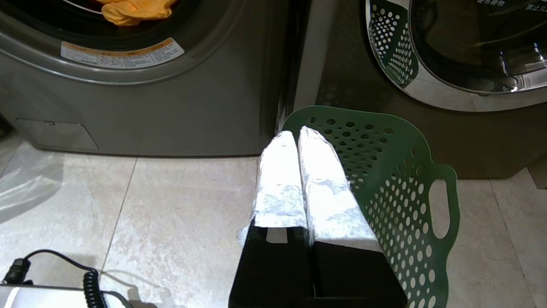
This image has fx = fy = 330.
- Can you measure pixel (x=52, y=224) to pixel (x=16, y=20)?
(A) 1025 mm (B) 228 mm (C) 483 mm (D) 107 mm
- (C)
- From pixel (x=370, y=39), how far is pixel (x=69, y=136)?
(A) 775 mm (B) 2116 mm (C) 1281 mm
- (A)
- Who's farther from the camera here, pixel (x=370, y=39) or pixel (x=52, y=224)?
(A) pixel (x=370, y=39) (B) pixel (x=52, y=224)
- (B)
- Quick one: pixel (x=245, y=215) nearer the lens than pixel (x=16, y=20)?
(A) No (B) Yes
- (A)
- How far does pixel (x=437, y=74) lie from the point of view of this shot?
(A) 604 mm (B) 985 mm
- (A)
